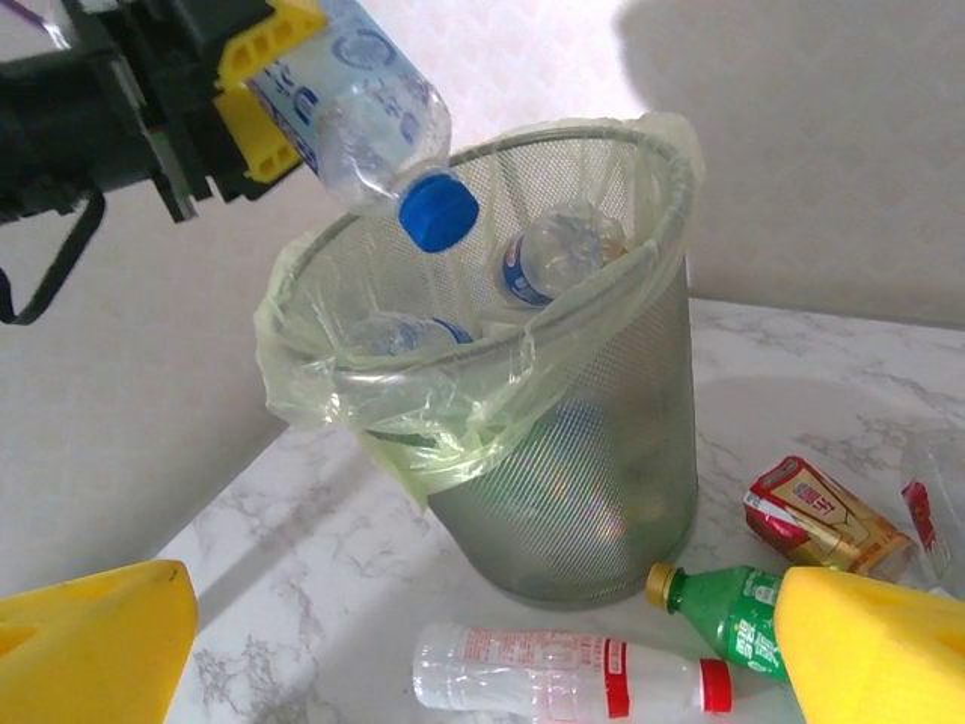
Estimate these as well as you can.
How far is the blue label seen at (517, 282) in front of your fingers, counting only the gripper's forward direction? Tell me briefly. About 329 millimetres, forward only.
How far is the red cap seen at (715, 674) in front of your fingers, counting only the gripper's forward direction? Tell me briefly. About 185 millimetres, forward only.
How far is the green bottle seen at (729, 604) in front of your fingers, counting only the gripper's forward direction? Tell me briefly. About 204 millimetres, forward only.
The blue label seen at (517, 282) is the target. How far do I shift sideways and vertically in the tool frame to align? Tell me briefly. It's 21 millimetres right and 47 millimetres down.
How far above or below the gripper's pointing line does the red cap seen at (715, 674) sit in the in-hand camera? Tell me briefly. Target offset 255 millimetres down.
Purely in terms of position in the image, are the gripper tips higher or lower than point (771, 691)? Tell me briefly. The gripper tips are higher in the image.
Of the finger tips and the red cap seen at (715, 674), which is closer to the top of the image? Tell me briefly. The finger tips are closer to the top edge than the red cap seen at (715, 674).
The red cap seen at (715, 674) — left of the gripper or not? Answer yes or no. no
